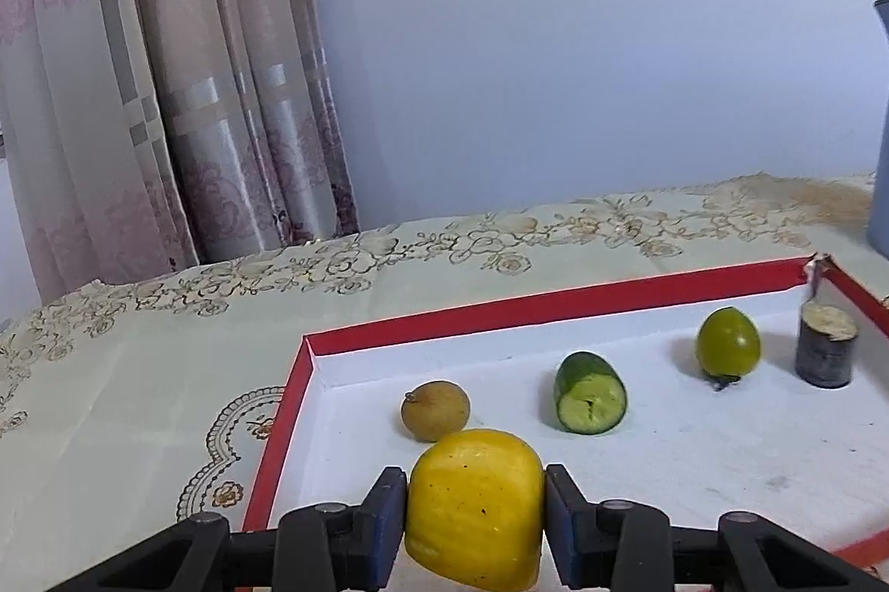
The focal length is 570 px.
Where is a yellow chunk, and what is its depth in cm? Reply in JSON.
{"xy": [476, 495], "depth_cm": 13.2}
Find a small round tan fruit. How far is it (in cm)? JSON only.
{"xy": [433, 409], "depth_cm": 25.4}
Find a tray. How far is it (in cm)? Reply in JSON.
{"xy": [868, 467], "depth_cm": 20.8}
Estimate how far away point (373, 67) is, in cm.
108.0
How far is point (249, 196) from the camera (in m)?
0.784
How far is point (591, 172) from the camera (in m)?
1.089
